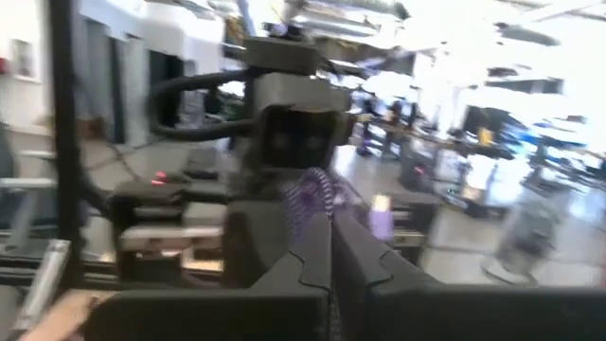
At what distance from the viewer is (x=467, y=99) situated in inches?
193.84

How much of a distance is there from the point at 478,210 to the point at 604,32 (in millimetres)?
2896

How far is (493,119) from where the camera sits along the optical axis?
4.728 meters

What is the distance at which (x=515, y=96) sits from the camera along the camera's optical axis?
4635 mm

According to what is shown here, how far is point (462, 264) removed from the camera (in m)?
2.894

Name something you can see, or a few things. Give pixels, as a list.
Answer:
- cable (317, 201)

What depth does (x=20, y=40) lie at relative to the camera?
4.259 m

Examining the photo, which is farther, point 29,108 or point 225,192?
point 29,108

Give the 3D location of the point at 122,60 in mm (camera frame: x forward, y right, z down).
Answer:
(4552, -2668, -1672)

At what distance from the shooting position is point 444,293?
38 millimetres

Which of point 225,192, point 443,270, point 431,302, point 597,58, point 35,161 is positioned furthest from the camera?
point 597,58

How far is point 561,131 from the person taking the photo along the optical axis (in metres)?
4.460

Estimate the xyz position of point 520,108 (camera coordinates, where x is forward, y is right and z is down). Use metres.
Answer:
(4.639, 3.348, -0.969)

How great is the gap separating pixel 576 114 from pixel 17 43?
796.6 centimetres

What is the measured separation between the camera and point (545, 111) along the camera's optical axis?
4.495 metres

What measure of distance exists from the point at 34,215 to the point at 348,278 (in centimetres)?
211.3

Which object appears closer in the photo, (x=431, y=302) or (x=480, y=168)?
(x=431, y=302)

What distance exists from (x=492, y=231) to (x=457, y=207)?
68.1 cm
